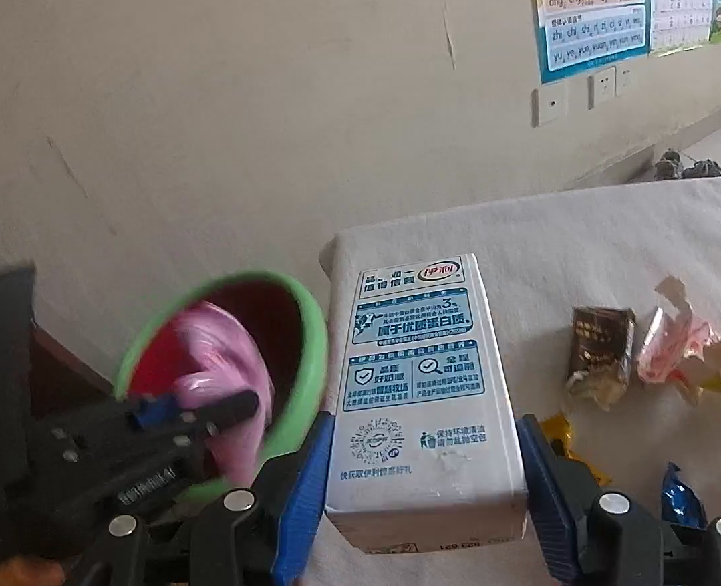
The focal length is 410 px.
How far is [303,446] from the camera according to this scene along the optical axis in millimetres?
101

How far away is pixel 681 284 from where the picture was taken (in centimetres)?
24.1

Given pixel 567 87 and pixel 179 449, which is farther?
pixel 567 87

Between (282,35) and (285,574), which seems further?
(282,35)

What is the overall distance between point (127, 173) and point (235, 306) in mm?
273

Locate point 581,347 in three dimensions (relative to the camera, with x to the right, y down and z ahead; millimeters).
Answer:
(157, 38, 263)

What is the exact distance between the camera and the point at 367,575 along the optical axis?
0.23m

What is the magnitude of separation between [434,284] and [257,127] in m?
0.50

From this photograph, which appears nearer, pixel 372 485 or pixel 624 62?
pixel 372 485

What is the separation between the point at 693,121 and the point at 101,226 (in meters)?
1.59

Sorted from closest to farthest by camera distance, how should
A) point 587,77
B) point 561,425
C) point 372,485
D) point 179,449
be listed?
point 372,485, point 179,449, point 561,425, point 587,77

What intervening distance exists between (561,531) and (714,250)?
0.39 meters

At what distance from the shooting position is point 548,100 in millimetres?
712

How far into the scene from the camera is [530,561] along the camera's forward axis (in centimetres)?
20.3

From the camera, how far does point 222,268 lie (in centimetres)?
67.1

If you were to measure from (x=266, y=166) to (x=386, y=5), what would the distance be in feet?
0.99

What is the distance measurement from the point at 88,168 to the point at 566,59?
0.86m

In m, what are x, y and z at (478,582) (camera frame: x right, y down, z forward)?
(0.069, 0.184, 0.206)

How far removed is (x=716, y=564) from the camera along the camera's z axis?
3.9 centimetres

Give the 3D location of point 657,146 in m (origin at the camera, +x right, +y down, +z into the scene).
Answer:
(0.857, -0.464, 0.933)

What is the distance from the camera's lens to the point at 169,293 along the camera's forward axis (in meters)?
0.65

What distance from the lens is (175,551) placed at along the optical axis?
65 mm

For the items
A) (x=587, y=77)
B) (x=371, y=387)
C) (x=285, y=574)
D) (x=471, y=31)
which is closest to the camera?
(x=285, y=574)
